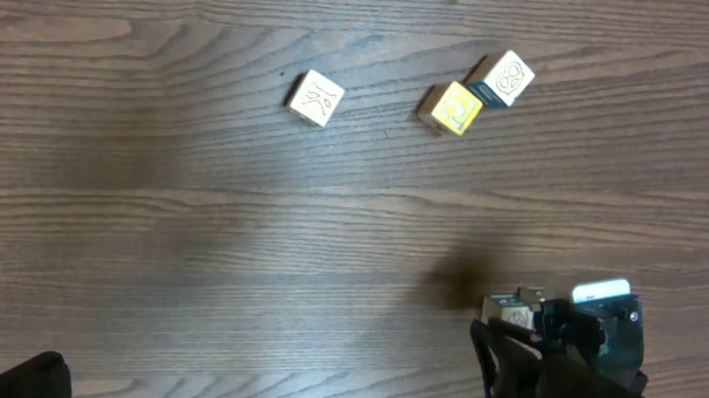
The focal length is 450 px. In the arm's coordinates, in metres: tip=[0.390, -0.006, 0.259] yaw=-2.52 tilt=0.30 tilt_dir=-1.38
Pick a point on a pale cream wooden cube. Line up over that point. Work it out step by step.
Pale cream wooden cube: at (315, 100)
Where the gripper would land: (253, 201)
Offset right in the image ≈ 0.043 m
Offset up in the image ≈ 0.076 m
Image right, in the arm's axes = (cos(yaw), sin(yaw)) = (cos(-2.52), sin(-2.52)) = (-0.813, -0.582)
Image up, in the arm's axes = (-sin(yaw), cos(yaw)) = (0.582, -0.813)
Move = offset right × image right + offset up × image up = 0.043 × (-0.813, -0.582) + 0.076 × (0.582, -0.813) = (0.009, -0.087) m
Goal = tip + move = (0.390, -0.006) + (0.009, -0.087) = (0.399, -0.093) m
Length of the move = √(0.009² + (-0.087)²) = 0.087 m
Lined up before moving (within 0.02 m)? 0.087 ≥ 0.02, so no
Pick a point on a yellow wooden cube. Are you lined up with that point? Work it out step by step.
Yellow wooden cube: at (449, 109)
Where the gripper would land: (253, 201)
Offset right in the image ≈ 0.143 m
Offset up in the image ≈ 0.072 m
Image right, in the arm's axes = (cos(yaw), sin(yaw)) = (cos(-2.52), sin(-2.52)) = (-0.813, -0.582)
Image up, in the arm's axes = (-sin(yaw), cos(yaw)) = (0.582, -0.813)
Move = offset right × image right + offset up × image up = 0.143 × (-0.813, -0.582) + 0.072 × (0.582, -0.813) = (-0.074, -0.142) m
Goal = tip + move = (0.390, -0.006) + (-0.074, -0.142) = (0.316, -0.148) m
Length of the move = √((-0.074)² + (-0.142)²) = 0.160 m
Lined up (within 0.02 m)? 0.160 ≥ 0.02, so no
